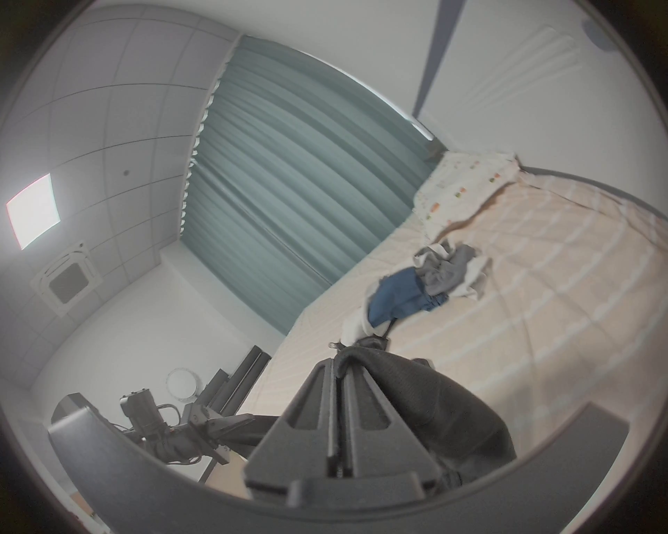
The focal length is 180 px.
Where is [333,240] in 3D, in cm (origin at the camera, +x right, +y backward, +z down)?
(0.6, -186.0, -27.7)

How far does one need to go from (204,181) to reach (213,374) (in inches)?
112.20

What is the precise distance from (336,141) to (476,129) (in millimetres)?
1209

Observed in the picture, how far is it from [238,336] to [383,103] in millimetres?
3601

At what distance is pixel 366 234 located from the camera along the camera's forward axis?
5.624 feet

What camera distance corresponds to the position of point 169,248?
259.6cm

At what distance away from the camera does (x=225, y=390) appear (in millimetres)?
2005

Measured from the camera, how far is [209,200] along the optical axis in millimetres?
2099

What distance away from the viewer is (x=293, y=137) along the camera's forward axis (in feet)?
4.704

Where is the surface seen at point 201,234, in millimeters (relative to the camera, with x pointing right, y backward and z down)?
(-2133, -2500, -534)

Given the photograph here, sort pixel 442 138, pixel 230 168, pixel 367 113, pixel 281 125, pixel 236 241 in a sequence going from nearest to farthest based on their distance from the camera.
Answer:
pixel 442 138 < pixel 367 113 < pixel 281 125 < pixel 230 168 < pixel 236 241

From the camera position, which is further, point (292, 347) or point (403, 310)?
point (292, 347)

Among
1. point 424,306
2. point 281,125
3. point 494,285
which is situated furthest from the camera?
point 281,125

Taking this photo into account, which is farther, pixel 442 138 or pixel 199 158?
pixel 199 158

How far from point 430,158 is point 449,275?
1204mm

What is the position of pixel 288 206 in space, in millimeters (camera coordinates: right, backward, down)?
(-474, -1814, -639)

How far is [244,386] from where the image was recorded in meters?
2.207

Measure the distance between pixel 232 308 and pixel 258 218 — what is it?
5.777 ft

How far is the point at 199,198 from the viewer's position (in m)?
2.150

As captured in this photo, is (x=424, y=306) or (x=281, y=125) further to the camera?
(x=281, y=125)

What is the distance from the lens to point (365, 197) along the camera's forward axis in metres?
1.543

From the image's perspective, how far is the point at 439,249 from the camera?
0.454 meters

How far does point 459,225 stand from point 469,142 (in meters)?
0.413
